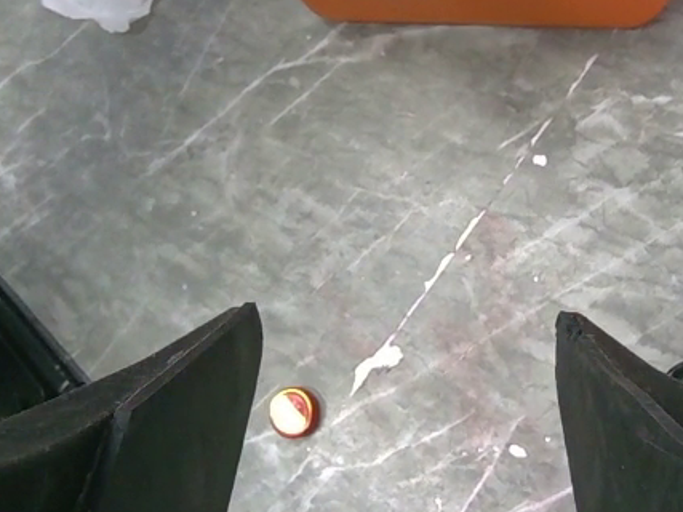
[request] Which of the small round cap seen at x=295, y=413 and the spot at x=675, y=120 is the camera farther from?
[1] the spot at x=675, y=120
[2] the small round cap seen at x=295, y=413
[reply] 2
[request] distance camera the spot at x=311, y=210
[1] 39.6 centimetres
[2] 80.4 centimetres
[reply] 1
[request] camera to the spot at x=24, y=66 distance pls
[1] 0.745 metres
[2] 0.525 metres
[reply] 2
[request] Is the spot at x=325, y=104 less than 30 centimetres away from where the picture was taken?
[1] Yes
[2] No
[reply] 2
